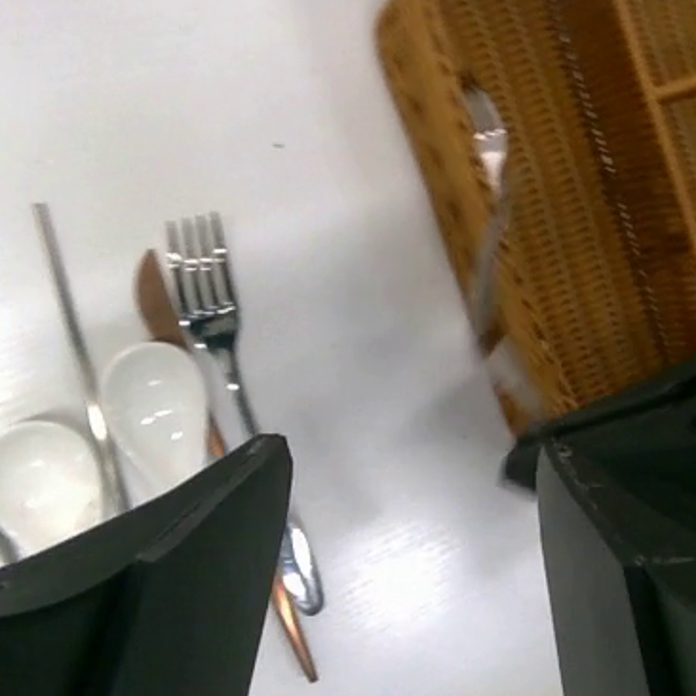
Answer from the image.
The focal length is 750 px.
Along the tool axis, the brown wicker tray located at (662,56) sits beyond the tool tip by 36.8cm.
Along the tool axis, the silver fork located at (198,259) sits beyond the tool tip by 16.8cm.
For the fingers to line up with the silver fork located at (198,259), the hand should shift 10.2cm to the left.
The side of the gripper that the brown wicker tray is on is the right.
